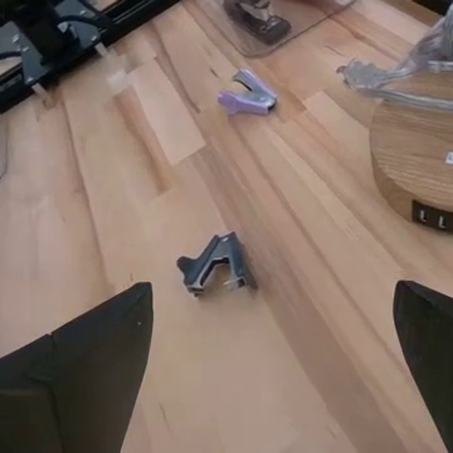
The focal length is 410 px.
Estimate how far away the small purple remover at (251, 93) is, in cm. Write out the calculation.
Physical size: about 4.1 cm
Edges: (232, 113), (262, 83)
Apparent size = sqrt((262 - 232)^2 + (113 - 83)^2) = 42 px
Depth = focal length * physical size / apparent size = 410 * 4.1 / 42 = 40.0 cm
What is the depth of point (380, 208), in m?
0.299
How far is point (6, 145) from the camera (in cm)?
54.8
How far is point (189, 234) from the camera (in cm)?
34.9
